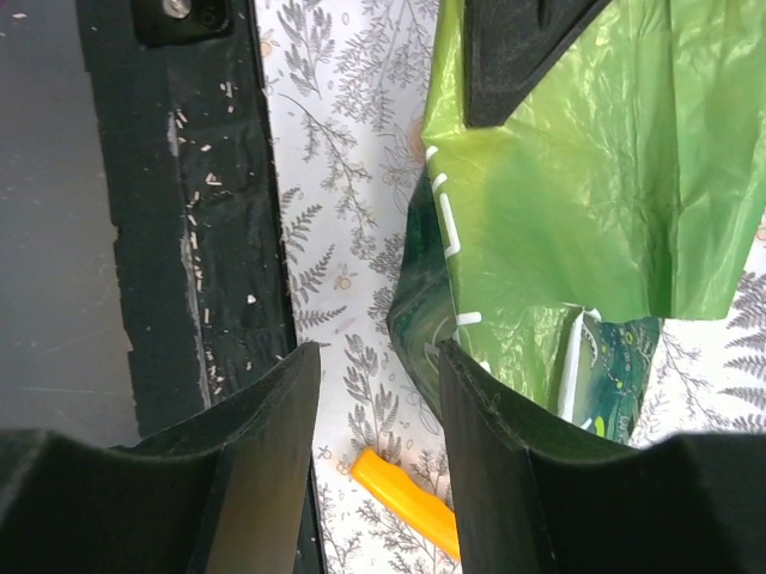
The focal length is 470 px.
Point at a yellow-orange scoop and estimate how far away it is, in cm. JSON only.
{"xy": [384, 478], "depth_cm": 29.8}
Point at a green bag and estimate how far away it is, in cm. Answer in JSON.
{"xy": [613, 200], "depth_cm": 16.2}
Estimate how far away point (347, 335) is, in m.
0.325
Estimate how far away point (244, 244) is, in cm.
33.3
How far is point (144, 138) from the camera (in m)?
0.335
